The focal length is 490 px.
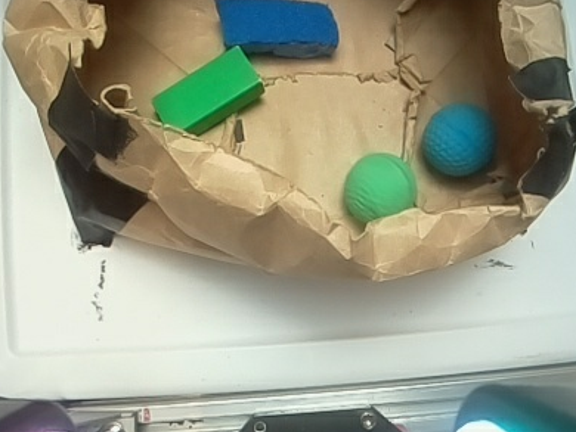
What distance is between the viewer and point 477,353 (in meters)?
0.284

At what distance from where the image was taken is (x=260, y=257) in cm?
19.7

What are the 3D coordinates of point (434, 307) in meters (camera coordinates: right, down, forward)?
(0.087, 0.053, 0.288)

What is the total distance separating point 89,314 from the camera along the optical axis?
278 millimetres

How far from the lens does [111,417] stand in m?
0.273

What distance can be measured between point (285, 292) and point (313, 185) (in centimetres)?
6.7

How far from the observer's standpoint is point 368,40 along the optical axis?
0.312m

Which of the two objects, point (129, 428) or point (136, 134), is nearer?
point (136, 134)

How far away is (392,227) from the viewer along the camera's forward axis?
186 mm

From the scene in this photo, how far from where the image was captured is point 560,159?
187 mm

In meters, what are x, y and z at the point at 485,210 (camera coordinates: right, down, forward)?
(0.076, -0.002, 0.192)

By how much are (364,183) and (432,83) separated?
0.083m

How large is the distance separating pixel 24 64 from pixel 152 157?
0.252 feet

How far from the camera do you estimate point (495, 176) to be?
276 millimetres

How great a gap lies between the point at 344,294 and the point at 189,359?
9.8cm

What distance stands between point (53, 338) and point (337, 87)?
22.9 centimetres

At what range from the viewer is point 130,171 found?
191 millimetres

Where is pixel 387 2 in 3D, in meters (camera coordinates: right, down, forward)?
(0.062, -0.134, 0.314)

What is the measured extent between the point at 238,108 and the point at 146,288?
12.0 centimetres

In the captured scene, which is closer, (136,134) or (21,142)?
(136,134)

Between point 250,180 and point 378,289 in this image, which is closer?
point 250,180
